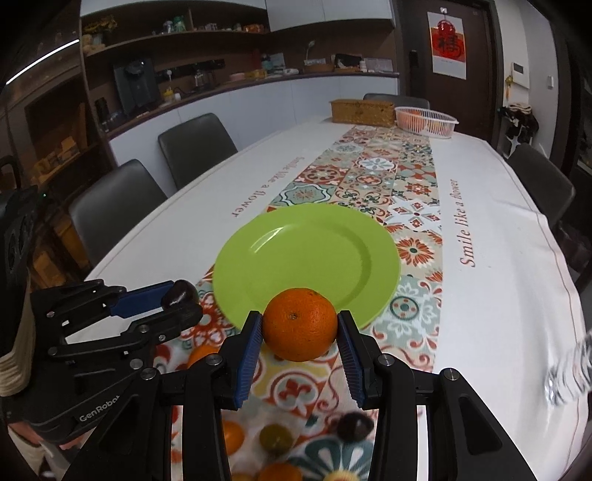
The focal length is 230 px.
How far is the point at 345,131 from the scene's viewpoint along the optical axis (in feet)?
2.39

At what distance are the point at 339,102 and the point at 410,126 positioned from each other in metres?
0.30

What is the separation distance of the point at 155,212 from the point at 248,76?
173.1 cm

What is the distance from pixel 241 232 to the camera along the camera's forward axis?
12.30 inches

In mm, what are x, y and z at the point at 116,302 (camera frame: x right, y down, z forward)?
(-128, 34, 119)

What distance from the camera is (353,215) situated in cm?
30.9

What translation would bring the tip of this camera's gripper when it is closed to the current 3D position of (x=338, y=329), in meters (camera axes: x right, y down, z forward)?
(0.019, 0.002, -0.019)

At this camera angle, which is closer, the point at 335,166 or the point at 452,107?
the point at 335,166

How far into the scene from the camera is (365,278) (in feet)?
0.79

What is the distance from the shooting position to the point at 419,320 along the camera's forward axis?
0.671 ft

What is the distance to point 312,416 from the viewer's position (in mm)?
155

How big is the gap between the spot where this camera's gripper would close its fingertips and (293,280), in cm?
13.1

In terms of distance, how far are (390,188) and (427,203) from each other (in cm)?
7.8

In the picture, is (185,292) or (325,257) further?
(325,257)

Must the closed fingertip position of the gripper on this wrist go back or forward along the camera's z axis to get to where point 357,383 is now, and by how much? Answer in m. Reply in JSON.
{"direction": "back", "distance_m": 0.061}

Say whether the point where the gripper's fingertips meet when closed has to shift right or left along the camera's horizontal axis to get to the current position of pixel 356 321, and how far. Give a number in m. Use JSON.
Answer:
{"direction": "right", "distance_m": 0.050}

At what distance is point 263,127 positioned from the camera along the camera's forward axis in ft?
4.64

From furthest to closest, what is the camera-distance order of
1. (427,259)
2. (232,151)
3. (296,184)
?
(232,151)
(296,184)
(427,259)

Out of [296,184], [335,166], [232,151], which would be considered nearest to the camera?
[296,184]

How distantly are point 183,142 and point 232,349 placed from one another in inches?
43.06

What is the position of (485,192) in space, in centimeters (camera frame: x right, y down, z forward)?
(40.7, -13.7, 36.3)

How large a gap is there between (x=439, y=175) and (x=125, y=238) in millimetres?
713

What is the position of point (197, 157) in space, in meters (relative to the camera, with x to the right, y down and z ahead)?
(-0.482, -0.458, 0.928)

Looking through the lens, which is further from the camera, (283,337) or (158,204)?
(158,204)

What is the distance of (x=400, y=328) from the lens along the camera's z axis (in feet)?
0.66

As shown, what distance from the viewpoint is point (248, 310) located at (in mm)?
225

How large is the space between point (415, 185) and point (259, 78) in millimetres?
1940
